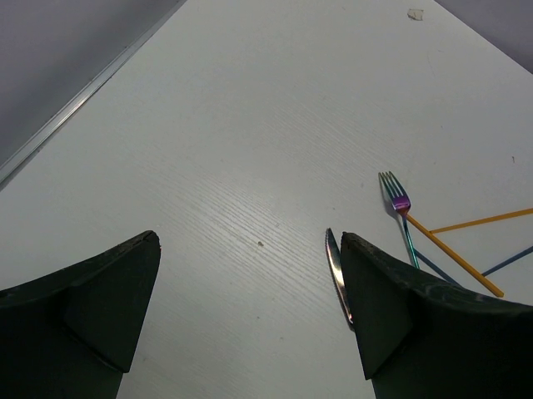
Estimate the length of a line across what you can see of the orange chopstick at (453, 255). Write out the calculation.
Actual size ≈ 16.2 cm
Endpoints: (407, 217), (502, 296)
Apparent size = √((502 − 407)² + (296 − 217)²) = 124 px
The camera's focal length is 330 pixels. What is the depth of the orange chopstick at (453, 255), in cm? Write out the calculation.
Distance from the camera = focal length × actual size / apparent size = 330 × 16.2 / 124 = 43.1 cm
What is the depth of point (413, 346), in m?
0.077
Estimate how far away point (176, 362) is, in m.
0.323
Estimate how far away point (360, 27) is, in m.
0.475
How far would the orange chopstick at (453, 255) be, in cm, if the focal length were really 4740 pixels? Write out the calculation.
Distance from the camera = focal length × actual size / apparent size = 4740 × 16.2 / 124 = 619.3 cm
